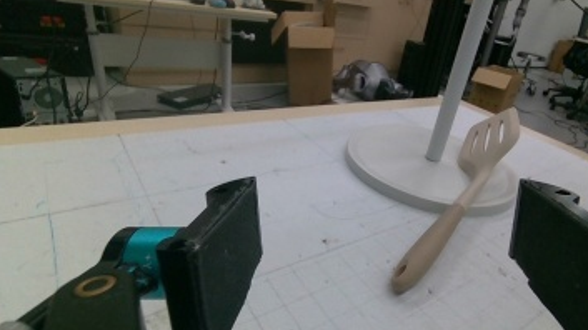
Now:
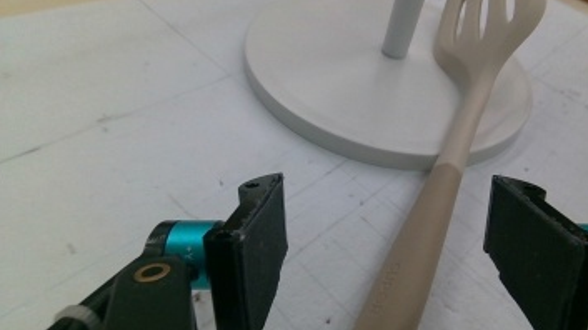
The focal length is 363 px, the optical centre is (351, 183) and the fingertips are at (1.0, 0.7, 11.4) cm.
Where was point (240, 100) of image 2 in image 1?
[342, 172]
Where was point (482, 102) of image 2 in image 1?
[482, 181]
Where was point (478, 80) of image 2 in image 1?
[481, 171]
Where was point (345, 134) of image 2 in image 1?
[400, 188]
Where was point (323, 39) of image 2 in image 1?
[391, 148]
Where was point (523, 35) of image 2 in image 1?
[507, 149]
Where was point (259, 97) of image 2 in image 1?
[353, 171]
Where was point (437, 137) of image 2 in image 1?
[454, 198]
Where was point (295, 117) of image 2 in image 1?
[373, 179]
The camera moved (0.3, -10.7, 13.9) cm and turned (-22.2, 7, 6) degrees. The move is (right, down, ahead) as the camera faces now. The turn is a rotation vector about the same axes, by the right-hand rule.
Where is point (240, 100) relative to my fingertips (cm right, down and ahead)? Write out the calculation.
Match in image 1: (342, 172)
Lens distortion: small
Corrected for the turn = (342, 172) rotated by (22.2, -7, -6) degrees = (285, 25)
Disparity in y = 25 - 100 = -75 px
Pixels from centre = 25 - 183 = -158 px
Depth = (focal length × move down - pixels from centre × move ahead) / disparity = (363 × (-10.7) - (-158) × 13.9) / (-75) = (-3884.1 - (-2196.2)) / (-75) = -1687.9 / (-75) = 22.5 cm
Right of the camera = (x - centre x) × depth / focal length = (240 - 351) × 22.5 / 363 = -6.9 cm
Down from the camera = (y - centre y) × depth / focal length = (100 - 183) × 22.5 / 363 = -5.1 cm
Offset = (right, down, depth) - fingertips = (-6.9, -5.1, 22.5) - (1.0, 0.7, 11.4) = (-7.9, -5.8, 11.1) cm
If I closed now, would that point be between the fingertips? no
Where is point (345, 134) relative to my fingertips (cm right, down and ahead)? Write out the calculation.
Match in image 1: (400, 188)
Lens distortion: small
Corrected for the turn = (400, 188) rotated by (22.2, -7, -6) degrees = (349, 38)
Disparity in y = 38 - 134 = -96 px
Pixels from centre = 38 - 183 = -145 px
Depth = (focal length × move down - pixels from centre × move ahead) / disparity = (363 × (-10.7) - (-145) × 13.9) / (-96) = (-3884.1 - (-2015.5)) / (-96) = -1868.6 / (-96) = 19.5 cm
Right of the camera = (x - centre x) × depth / focal length = (345 - 351) × 19.5 / 363 = -0.3 cm
Down from the camera = (y - centre y) × depth / focal length = (134 - 183) × 19.5 / 363 = -2.6 cm
Offset = (right, down, depth) - fingertips = (-0.3, -2.6, 19.5) - (1.0, 0.7, 11.4) = (-1.3, -3.3, 8.1) cm
If I closed now, would that point be between the fingertips? no
